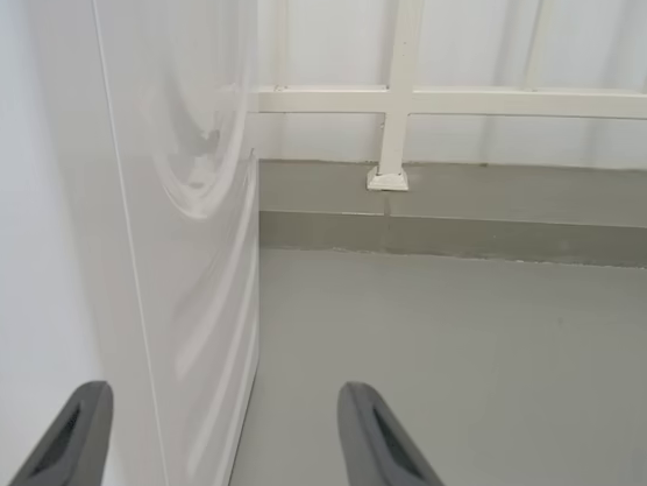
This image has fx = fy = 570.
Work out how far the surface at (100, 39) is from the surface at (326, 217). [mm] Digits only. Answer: 871
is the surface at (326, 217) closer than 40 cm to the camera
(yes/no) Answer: no
